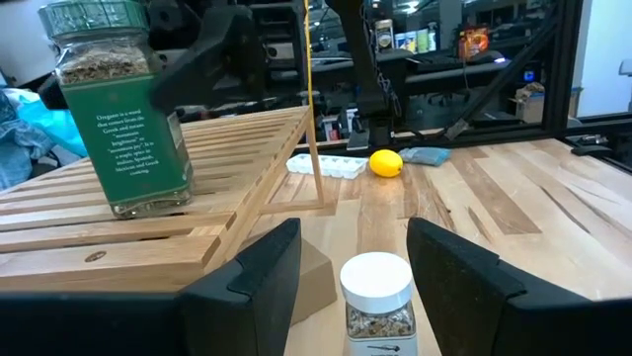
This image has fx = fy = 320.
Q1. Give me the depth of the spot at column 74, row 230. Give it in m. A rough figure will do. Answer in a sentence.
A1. The spot at column 74, row 230 is at a depth of 0.18 m.

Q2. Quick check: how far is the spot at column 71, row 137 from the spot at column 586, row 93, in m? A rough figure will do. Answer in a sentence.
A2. The vector from the spot at column 71, row 137 to the spot at column 586, row 93 has a length of 3.32 m.

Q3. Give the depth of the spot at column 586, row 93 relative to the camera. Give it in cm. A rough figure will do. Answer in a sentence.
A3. The camera is separated from the spot at column 586, row 93 by 244 cm.

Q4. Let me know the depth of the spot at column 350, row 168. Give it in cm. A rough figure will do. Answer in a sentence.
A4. In camera coordinates, the spot at column 350, row 168 has a depth of 67 cm.

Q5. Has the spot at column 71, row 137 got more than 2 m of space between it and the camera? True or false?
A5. false

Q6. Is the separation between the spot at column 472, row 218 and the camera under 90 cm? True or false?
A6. true

